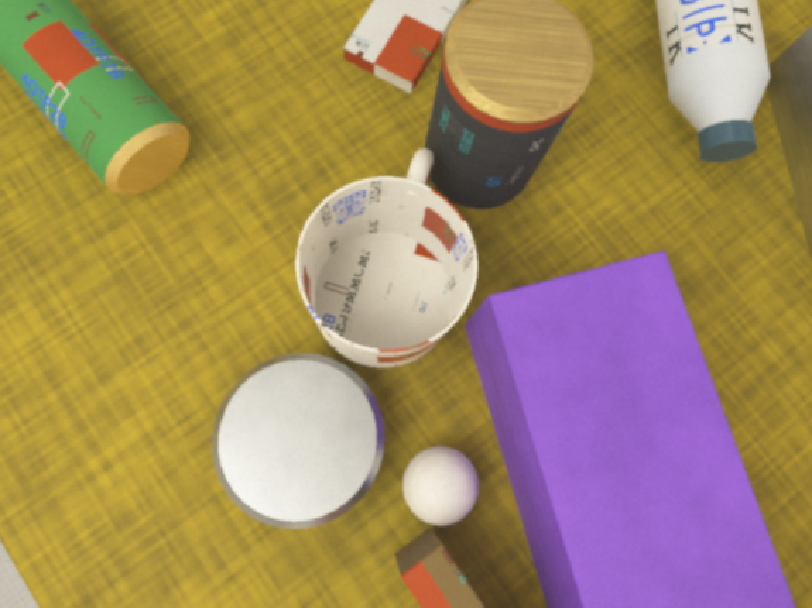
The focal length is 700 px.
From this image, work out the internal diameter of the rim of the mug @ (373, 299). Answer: 8.1 cm.
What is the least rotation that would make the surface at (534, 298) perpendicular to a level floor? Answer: 90 degrees.
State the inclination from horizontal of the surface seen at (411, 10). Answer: 0 degrees.
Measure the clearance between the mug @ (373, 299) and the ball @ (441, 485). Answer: 4.6 cm.
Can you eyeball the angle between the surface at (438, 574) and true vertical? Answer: 90 degrees.
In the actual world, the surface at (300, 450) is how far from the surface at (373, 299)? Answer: 9.6 cm.
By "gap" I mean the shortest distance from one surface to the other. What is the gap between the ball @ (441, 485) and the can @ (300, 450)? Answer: 1.4 cm.
